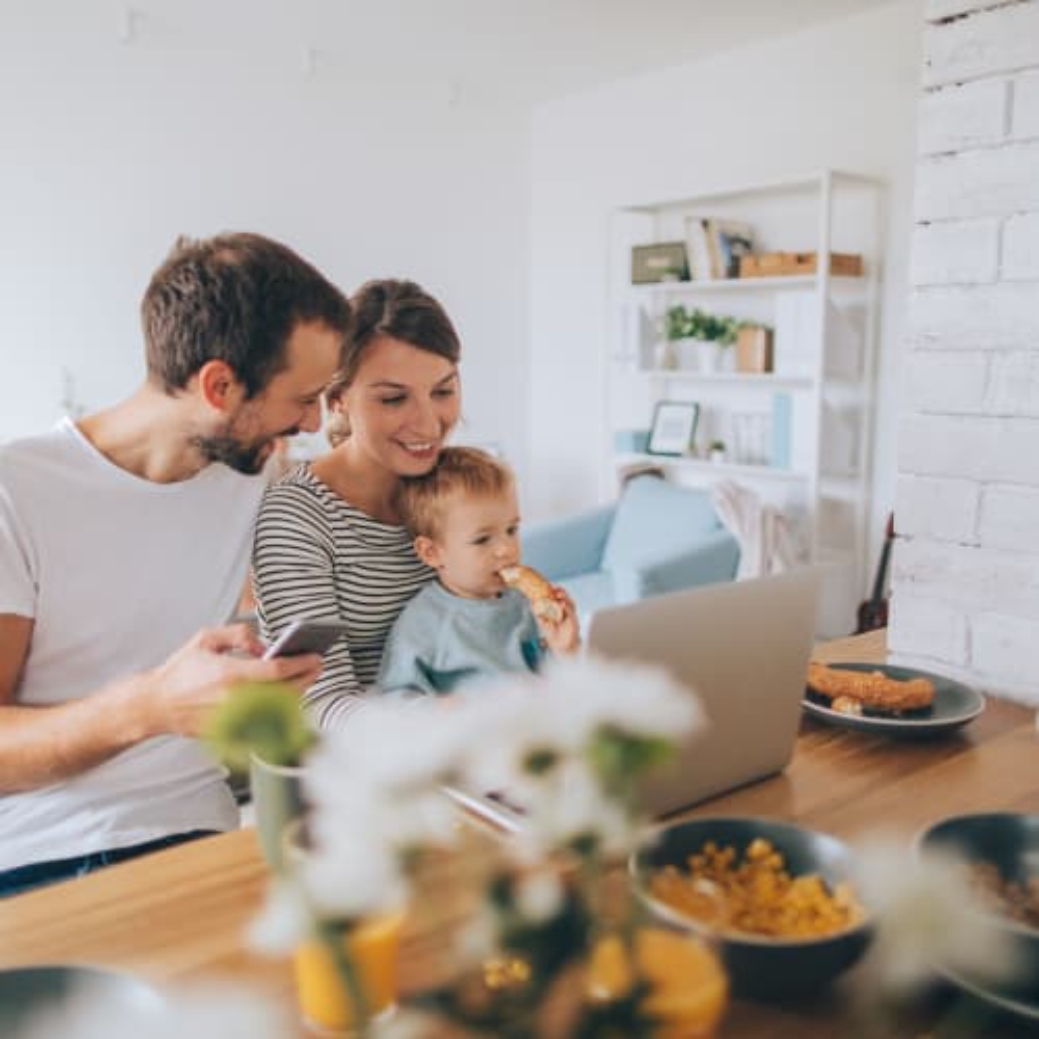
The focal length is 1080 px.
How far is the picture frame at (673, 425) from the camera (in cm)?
534.4
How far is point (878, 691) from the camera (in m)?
1.363
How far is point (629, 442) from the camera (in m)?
5.484
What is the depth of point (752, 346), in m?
4.836
